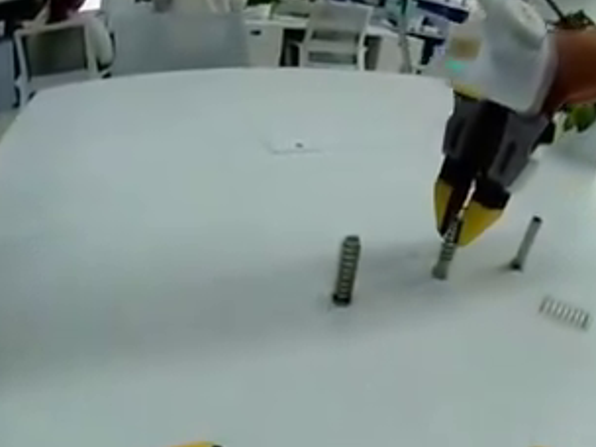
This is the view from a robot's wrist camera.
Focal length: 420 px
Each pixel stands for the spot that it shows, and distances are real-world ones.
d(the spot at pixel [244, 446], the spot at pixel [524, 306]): 270 millimeters
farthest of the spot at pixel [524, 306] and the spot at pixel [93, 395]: The spot at pixel [524, 306]
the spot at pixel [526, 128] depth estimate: 264 millimeters
